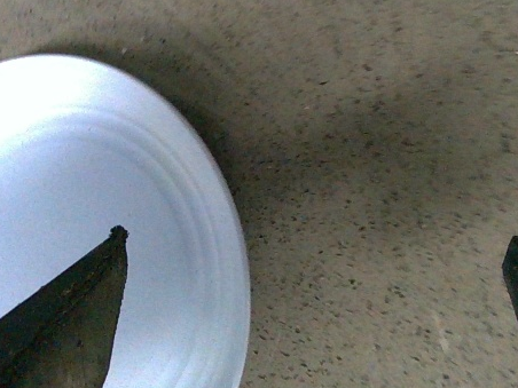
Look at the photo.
Prompt: tcp to the light blue plate at 45,211 along the approach axis, how far
Answer in m. Roughly is fine.
Response: 0.10 m

Prompt: Is the light blue plate at 45,211 to the gripper's left or to its right?
Response: left

